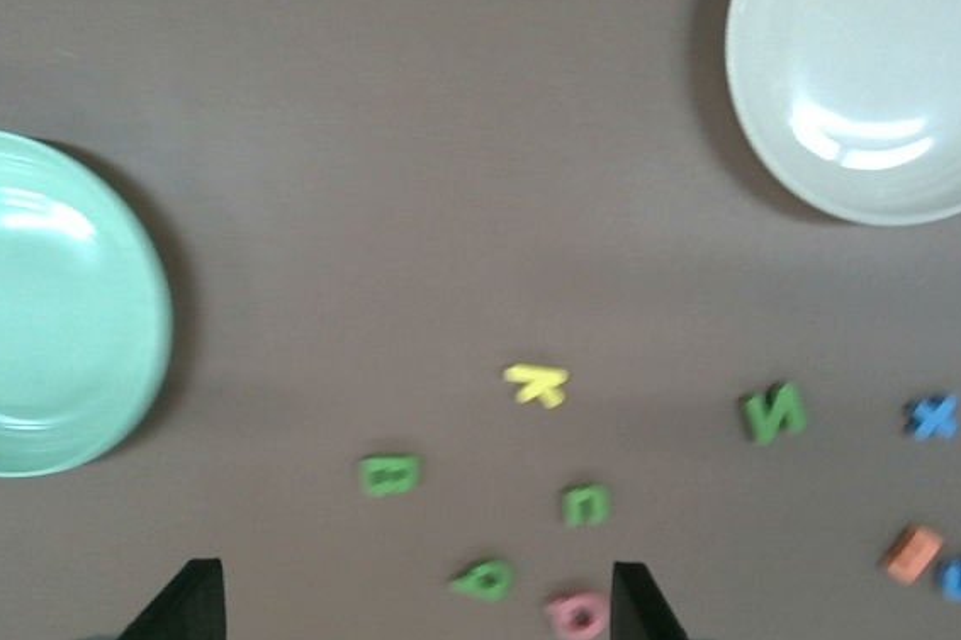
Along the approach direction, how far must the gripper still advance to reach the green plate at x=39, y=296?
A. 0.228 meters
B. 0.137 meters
A. 0.228 meters

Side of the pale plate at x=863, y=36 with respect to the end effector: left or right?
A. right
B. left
A. right

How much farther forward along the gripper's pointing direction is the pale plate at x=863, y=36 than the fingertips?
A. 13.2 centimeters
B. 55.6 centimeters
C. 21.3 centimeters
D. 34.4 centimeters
C. 21.3 centimeters

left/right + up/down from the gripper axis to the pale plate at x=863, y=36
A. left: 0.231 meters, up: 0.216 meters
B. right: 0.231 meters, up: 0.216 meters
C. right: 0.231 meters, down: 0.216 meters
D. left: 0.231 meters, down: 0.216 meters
B. right: 0.231 meters, up: 0.216 meters

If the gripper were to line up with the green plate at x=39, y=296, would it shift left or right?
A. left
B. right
A. left

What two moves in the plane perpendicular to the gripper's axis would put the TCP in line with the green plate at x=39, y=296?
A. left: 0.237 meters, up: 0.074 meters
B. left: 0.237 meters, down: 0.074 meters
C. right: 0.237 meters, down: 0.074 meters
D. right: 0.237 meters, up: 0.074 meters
A. left: 0.237 meters, up: 0.074 meters

